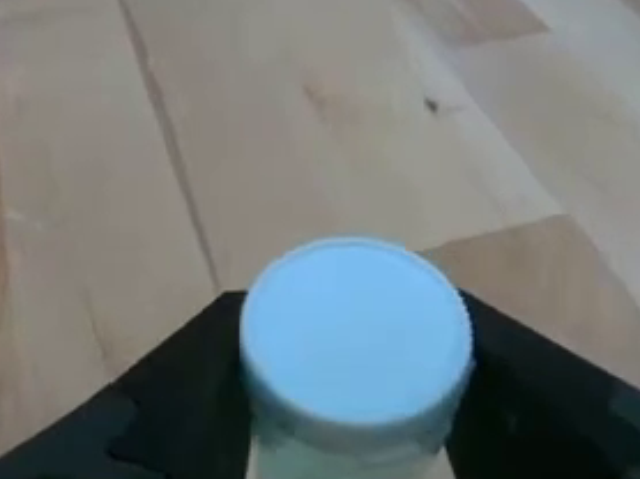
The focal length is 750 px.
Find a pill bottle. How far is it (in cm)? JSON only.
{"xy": [355, 376], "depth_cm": 8.3}
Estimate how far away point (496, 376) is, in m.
0.079
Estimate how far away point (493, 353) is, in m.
0.081
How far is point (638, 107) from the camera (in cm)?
21.9
